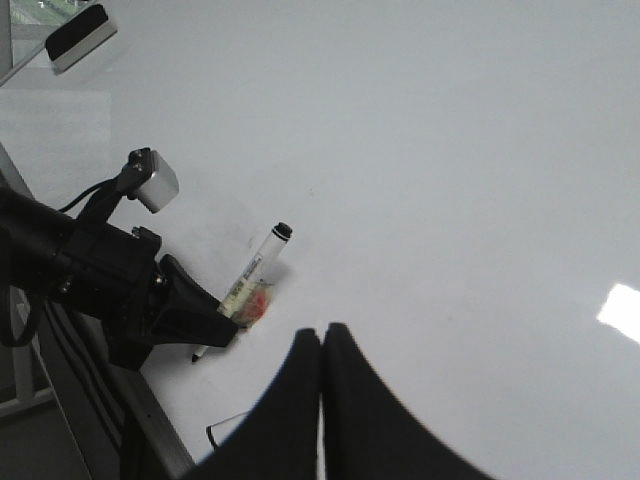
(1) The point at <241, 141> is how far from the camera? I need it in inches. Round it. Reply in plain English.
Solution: The distance from the camera to the point at <241, 141> is 21 inches.
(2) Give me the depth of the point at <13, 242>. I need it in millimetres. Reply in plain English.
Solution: The point at <13, 242> sits 297 millimetres from the camera.
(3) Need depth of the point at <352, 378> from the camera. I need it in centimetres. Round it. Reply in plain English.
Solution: The range from the camera to the point at <352, 378> is 9 centimetres.
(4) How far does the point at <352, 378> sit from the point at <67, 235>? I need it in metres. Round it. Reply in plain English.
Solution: A string stretched from the point at <67, 235> to the point at <352, 378> would measure 0.29 metres.
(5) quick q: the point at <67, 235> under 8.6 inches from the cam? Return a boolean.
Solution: false
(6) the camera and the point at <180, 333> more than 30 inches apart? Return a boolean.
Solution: false
